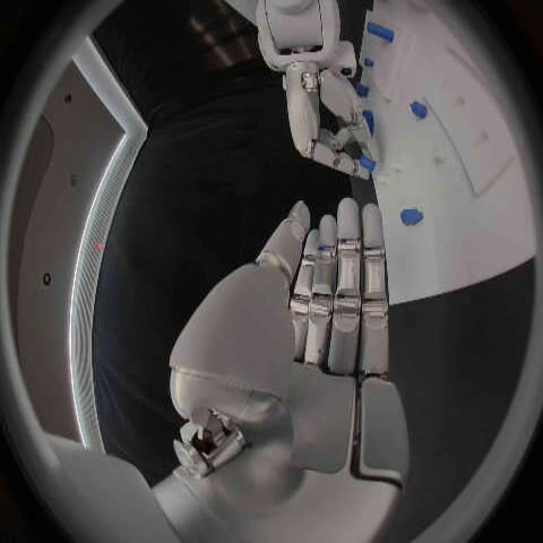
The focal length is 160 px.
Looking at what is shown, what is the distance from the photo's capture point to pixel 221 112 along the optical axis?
35.03 inches

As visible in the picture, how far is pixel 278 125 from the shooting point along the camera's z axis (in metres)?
0.755

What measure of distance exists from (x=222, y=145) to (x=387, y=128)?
37.20 inches

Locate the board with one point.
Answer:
(475,216)

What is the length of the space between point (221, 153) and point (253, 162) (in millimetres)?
258

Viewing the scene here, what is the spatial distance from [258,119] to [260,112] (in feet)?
0.219

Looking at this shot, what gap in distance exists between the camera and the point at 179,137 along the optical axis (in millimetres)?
907

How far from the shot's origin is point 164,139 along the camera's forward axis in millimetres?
936

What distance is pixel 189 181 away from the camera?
0.758 metres

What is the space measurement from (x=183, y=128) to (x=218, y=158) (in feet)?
2.051

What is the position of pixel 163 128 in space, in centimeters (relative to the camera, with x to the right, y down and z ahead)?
(-105.6, -111.1, 97.8)

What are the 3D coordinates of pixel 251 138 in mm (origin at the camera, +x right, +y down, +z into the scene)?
(-132, -639, 769)

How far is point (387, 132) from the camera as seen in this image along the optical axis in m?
0.147

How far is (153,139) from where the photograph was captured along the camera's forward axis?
3.144 feet

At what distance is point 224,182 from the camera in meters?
0.722
